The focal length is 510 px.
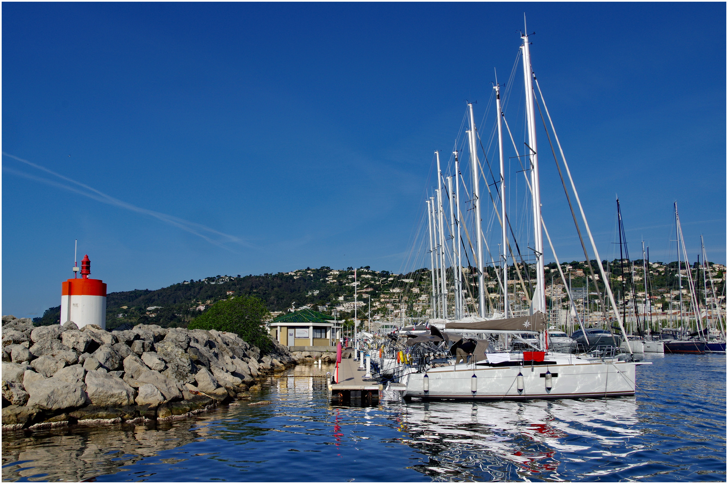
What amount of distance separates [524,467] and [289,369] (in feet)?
123

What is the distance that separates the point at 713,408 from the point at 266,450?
61.7 feet

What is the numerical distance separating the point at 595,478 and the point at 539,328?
11883 mm

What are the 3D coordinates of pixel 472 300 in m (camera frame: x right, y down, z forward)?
(7.71, 4.20, 36.22)

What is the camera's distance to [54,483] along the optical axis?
11922mm

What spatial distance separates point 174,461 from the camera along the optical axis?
13875mm

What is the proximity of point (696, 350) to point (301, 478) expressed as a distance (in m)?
58.1

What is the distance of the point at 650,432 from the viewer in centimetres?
1719

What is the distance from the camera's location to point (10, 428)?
1711 cm

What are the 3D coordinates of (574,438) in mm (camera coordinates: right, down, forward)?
(6797, 6347, 16469)

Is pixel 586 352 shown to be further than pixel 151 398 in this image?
Yes

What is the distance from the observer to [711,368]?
127ft

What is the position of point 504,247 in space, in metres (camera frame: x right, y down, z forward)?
(8.33, 0.33, 30.16)

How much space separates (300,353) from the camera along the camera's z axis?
208 ft

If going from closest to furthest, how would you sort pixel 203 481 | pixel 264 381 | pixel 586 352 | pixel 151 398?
pixel 203 481
pixel 151 398
pixel 586 352
pixel 264 381

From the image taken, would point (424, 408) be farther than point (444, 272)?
No

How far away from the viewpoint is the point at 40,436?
16.6 metres

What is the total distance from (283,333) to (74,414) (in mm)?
50330

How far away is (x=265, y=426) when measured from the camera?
19.0 meters

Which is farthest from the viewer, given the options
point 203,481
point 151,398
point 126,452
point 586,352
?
point 586,352

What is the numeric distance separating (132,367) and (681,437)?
21698 mm

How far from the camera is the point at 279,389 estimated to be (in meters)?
31.5
